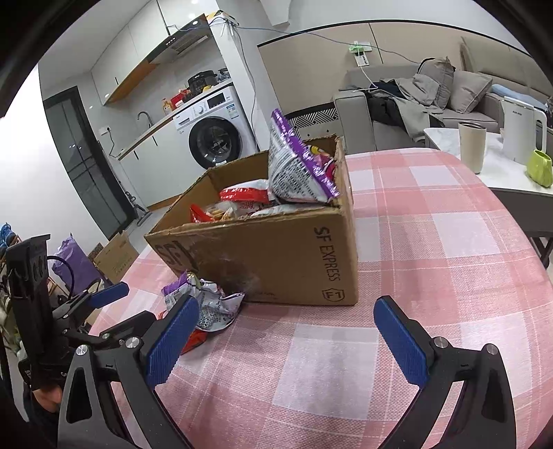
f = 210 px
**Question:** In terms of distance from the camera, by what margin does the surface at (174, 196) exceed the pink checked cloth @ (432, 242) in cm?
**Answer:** Approx. 220.3 cm.

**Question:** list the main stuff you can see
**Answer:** A cardboard box, shiny snack packets, a checked tablecloth, a washing machine, a grey sofa with cushions, a tall cup and blue-tipped gripper fingers.

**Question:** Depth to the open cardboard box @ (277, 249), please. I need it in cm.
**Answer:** Approx. 17.7 cm.

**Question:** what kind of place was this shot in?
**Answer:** A home living area that opens onto a kitchen with a washing machine.

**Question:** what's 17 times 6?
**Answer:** 102

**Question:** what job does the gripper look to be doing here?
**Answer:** Probably packing or unpacking snack packets

